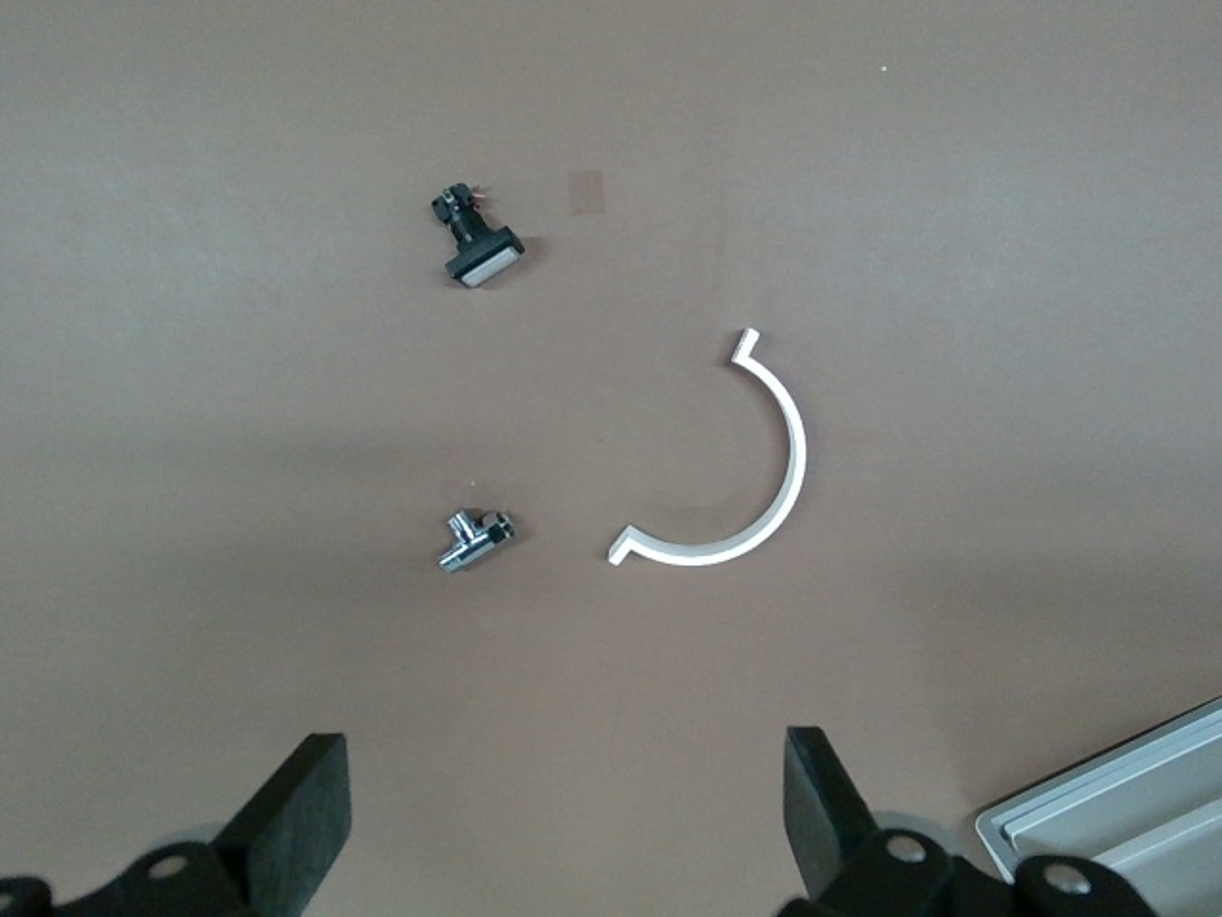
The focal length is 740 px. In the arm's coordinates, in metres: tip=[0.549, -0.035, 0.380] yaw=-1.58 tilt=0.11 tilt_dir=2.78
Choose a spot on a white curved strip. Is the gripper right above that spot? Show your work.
White curved strip: at (634, 543)
Spot straight below the gripper: (623, 449)
Offset right in the image ≈ 0.008 m
Offset up in the image ≈ -0.068 m
Image right, in the arm's axes = (cos(yaw), sin(yaw)) = (cos(-1.58), sin(-1.58)) = (-0.009, -1.000)
Image up, in the arm's axes = (-sin(yaw), cos(yaw)) = (1.000, -0.009)
Move = offset right × image right + offset up × image up = 0.008 × (-0.009, -1.000) + (-0.068) × (1.000, -0.009) = (-0.068, -0.007) m
Target = tip + move = (0.549, -0.035) + (-0.068, -0.007) = (0.481, -0.042) m
Distance to move = √((-0.068)² + (-0.007)²) = 0.068 m
Lined up (within 0.02 m)? 0.068 ≥ 0.02, so no
